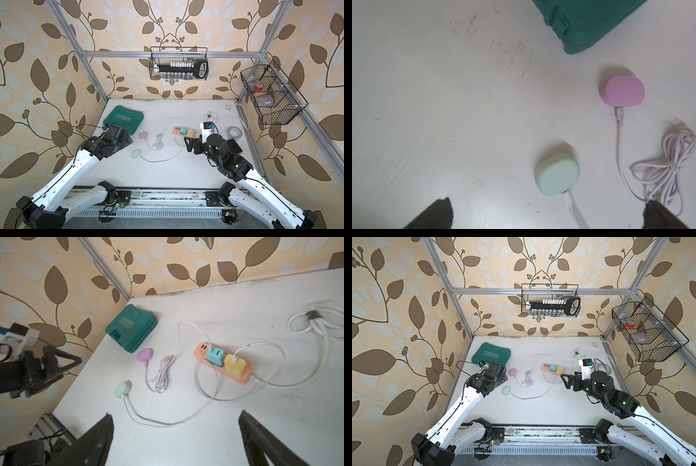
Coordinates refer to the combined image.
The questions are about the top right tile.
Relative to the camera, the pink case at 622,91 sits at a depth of 27.2 centimeters.
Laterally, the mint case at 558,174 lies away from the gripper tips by 1.4 centimeters to the right.
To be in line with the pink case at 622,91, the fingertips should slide 10.5 centimeters to the right.
